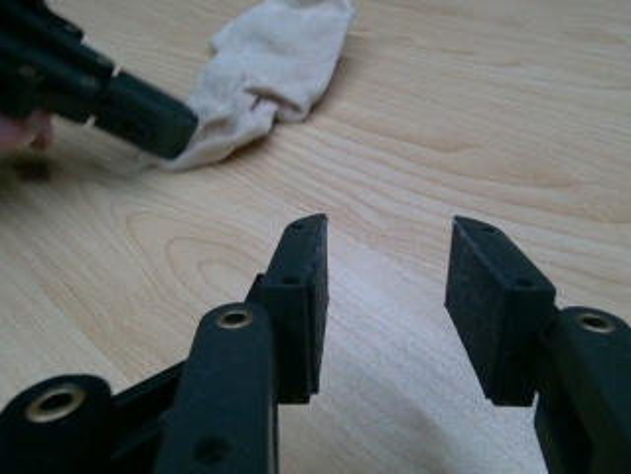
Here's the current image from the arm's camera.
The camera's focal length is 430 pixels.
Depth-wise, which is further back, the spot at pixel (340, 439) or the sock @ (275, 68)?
the sock @ (275, 68)
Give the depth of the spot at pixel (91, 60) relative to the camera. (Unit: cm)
19.9 centimetres
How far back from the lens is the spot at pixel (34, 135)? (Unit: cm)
22.0 centimetres
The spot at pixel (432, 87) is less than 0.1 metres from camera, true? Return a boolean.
false
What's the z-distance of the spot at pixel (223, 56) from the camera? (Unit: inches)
10.6 inches
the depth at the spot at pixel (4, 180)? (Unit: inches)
9.3 inches
